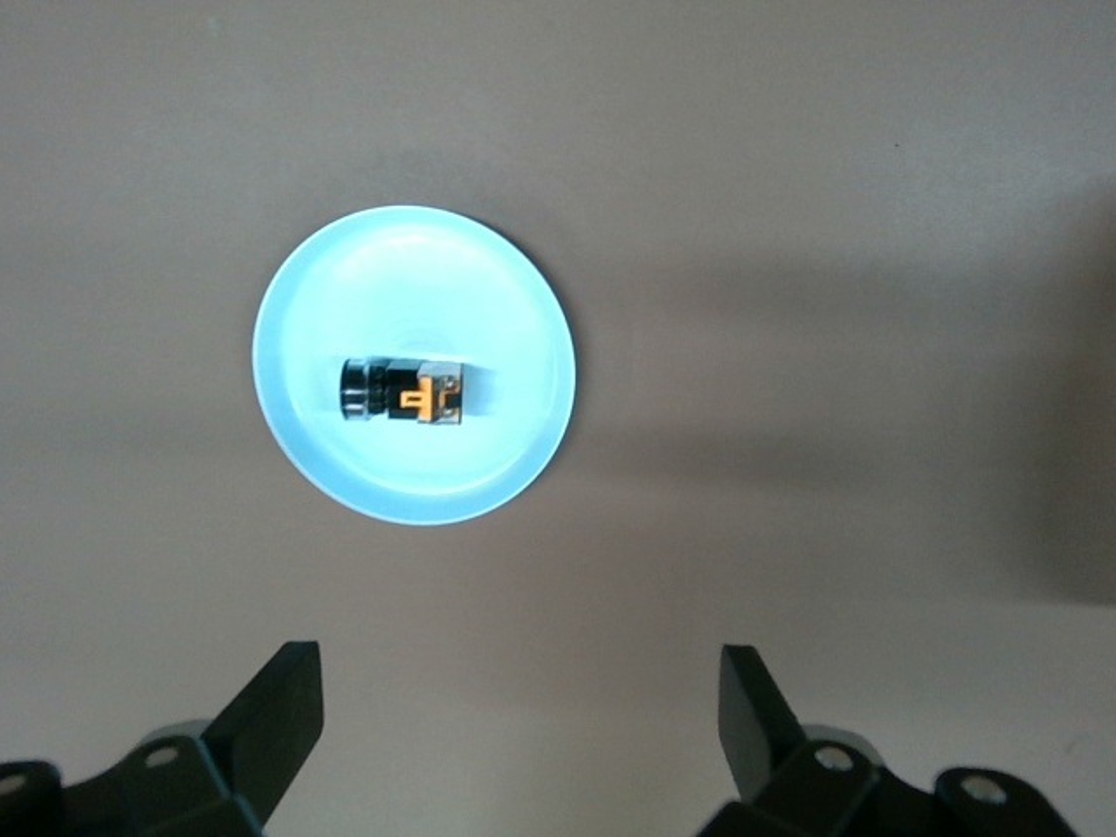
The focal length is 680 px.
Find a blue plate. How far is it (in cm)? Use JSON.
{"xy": [421, 283], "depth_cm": 38.3}
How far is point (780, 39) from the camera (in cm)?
34.6
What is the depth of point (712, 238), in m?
0.375
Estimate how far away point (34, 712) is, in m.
0.484
